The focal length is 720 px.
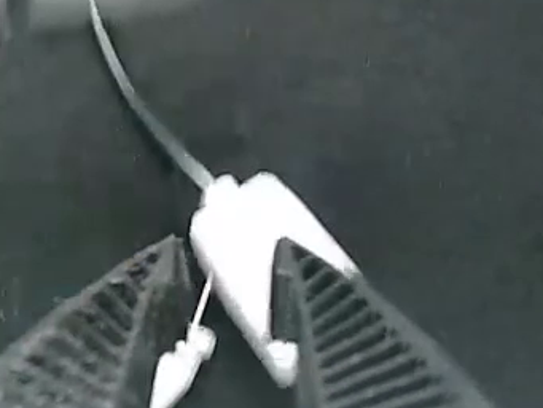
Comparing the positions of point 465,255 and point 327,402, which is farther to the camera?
point 465,255

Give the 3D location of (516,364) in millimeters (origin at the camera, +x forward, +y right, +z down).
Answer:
(202, 66, 43)

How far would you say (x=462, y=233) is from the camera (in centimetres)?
21.6

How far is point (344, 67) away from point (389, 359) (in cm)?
15.4

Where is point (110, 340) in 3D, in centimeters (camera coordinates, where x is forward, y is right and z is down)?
(10.1, -2.2, 1.9)

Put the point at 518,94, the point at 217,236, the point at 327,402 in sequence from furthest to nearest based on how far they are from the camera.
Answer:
the point at 518,94 > the point at 217,236 > the point at 327,402

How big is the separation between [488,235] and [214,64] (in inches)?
3.95

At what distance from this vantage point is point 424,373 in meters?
0.094

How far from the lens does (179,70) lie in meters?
0.232

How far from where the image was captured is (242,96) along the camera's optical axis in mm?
230

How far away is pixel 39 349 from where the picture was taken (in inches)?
3.81

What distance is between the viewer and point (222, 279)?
0.184 meters

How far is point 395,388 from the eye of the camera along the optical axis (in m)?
0.092

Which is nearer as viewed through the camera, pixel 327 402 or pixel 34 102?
pixel 327 402

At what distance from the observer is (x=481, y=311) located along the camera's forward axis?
207 mm

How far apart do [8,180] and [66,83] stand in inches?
1.44

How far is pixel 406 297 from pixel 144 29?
0.120m

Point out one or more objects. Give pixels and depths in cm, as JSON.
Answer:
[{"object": "small white two-prong plug", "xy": [253, 270], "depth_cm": 18.0}]
